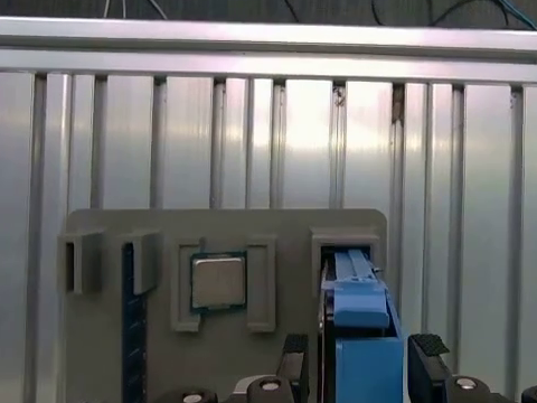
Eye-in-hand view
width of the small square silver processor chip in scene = 33 mm
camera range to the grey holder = 285 mm
